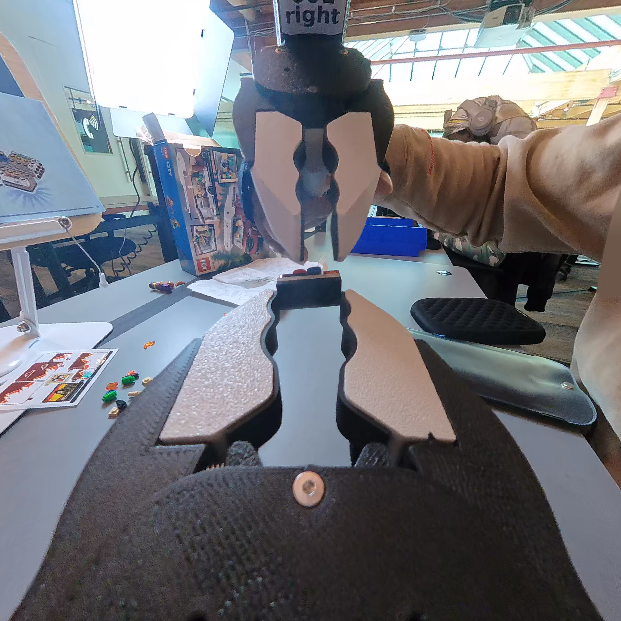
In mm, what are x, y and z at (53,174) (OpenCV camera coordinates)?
(-300, -158, 303)

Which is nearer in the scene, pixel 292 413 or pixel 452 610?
pixel 452 610

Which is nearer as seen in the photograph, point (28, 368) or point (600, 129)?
point (600, 129)

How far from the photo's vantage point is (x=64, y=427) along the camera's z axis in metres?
0.242

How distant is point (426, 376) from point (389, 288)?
1.655 feet

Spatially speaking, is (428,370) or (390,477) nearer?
(390,477)

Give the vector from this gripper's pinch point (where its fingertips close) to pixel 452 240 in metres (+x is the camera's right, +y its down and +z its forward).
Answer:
(0.548, -0.260, 0.860)

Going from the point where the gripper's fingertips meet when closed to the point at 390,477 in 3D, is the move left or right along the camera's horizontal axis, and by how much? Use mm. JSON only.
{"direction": "right", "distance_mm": 16}

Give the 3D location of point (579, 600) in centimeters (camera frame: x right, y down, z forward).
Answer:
(4.2, 4.6, 4.1)

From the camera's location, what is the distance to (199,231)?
570 millimetres

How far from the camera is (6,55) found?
0.287m

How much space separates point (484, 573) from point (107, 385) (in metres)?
0.359

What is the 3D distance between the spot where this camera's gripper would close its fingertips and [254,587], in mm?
117

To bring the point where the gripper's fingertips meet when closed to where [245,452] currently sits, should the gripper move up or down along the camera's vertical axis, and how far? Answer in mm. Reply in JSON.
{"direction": "down", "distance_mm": 41}

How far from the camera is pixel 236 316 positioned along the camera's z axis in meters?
0.105

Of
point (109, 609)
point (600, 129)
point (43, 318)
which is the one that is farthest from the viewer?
point (43, 318)

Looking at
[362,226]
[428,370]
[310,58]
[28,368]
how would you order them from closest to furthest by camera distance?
1. [428,370]
2. [362,226]
3. [310,58]
4. [28,368]

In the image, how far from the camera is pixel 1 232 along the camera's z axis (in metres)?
0.250

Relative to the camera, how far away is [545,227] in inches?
12.05

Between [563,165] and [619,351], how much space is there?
19.4 cm

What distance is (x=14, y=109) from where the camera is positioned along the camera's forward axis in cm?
28.1

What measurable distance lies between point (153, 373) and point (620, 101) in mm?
7245

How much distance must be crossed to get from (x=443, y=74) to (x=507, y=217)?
21.593 ft

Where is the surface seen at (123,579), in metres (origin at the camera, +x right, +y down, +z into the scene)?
(-0.028, 0.041, 0.039)

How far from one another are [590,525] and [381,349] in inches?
9.42

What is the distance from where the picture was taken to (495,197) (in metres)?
0.316

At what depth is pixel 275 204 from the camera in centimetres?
13.2
